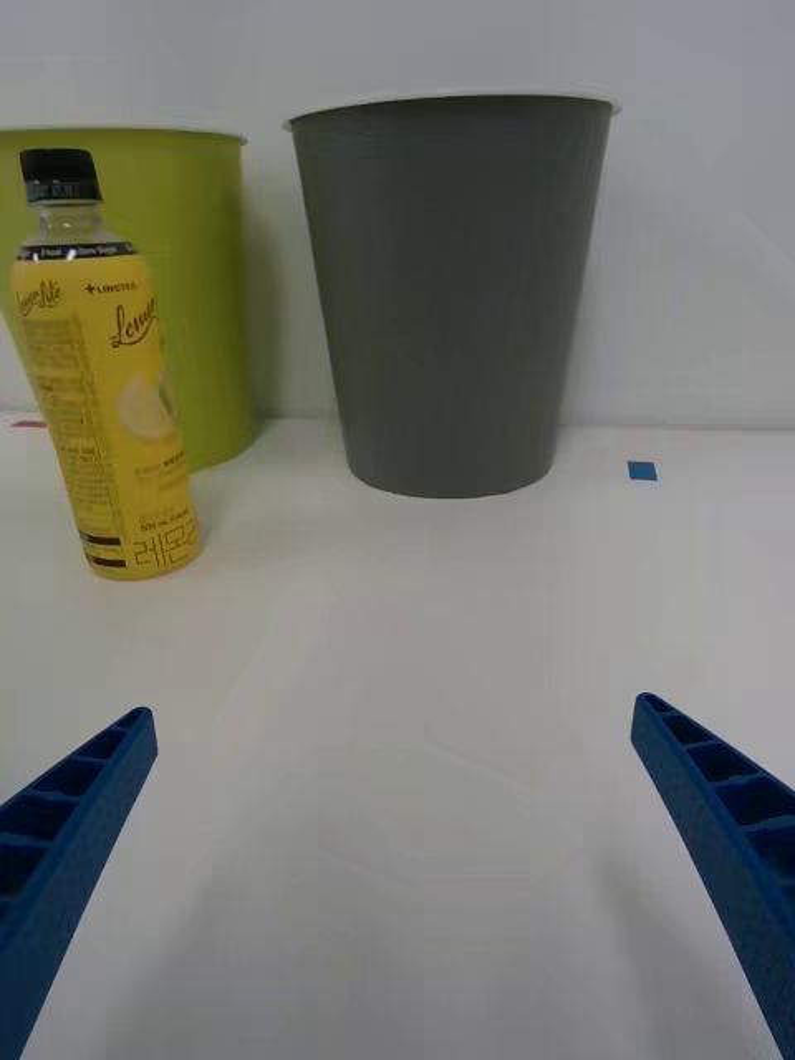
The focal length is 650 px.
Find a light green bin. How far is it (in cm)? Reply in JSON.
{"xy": [183, 207], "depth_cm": 42.3}
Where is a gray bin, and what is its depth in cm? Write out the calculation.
Position in the image: (451, 270)
Endpoints: (451, 96), (451, 496)
Size in pixels = 496 - 96 = 400 px
Physical size ~ 23.0 cm
Distance from the camera = focal length * physical size / size in pixels = 650 * 23.0 / 400 = 37.4 cm
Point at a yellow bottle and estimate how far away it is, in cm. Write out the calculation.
Position in the image: (90, 322)
Endpoints: (57, 150), (135, 579)
Size in pixels = sqrt((135 - 57)**2 + (579 - 150)**2) = 436 px
Physical size ~ 20.6 cm
Distance from the camera = focal length * physical size / size in pixels = 650 * 20.6 / 436 = 30.7 cm
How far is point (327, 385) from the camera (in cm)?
61.2
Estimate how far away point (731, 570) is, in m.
0.35
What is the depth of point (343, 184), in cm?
36.7
